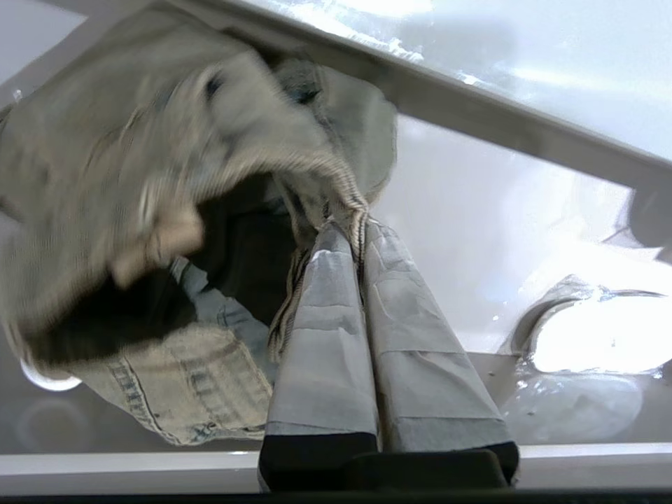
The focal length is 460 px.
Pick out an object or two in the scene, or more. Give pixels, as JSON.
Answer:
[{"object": "garment", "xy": [145, 176]}]

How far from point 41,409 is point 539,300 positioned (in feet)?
1.746

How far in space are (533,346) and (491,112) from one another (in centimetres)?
29.7

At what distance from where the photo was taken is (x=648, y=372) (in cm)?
64.6

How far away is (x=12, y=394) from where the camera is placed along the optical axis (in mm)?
281

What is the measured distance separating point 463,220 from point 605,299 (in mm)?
239

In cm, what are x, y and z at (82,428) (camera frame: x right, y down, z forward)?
(-16.1, 11.2, 27.6)

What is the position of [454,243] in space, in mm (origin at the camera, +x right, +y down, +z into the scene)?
(128, -9, 499)

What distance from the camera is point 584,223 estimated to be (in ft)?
1.793

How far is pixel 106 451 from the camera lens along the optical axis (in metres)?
0.267

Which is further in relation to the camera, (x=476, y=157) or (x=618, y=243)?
(x=618, y=243)

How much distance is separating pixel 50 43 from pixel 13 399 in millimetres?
241

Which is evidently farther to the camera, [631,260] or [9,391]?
[631,260]

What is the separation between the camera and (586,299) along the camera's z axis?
1.871ft

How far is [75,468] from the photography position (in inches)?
10.09

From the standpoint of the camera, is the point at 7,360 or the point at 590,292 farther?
the point at 590,292

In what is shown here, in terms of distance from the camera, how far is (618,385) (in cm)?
57.5

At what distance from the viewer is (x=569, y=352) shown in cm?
59.2
